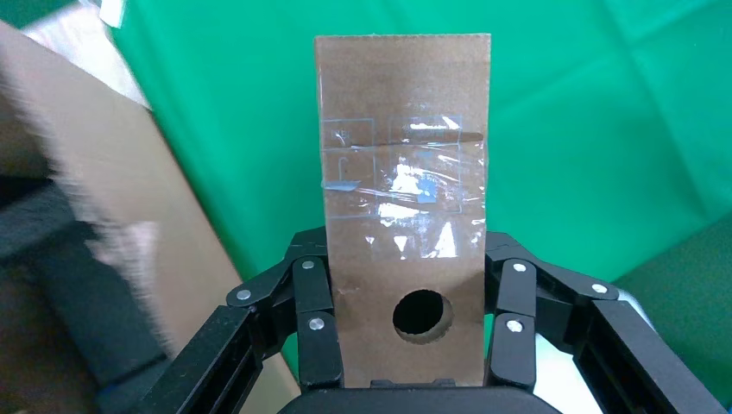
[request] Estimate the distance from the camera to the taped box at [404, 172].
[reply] 115 millimetres
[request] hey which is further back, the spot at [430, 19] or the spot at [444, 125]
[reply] The spot at [430, 19]
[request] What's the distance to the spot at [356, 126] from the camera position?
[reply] 112 millimetres
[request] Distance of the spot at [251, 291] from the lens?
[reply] 110 millimetres
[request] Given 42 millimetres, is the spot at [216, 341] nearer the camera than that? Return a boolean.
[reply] False
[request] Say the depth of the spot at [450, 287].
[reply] 124 millimetres
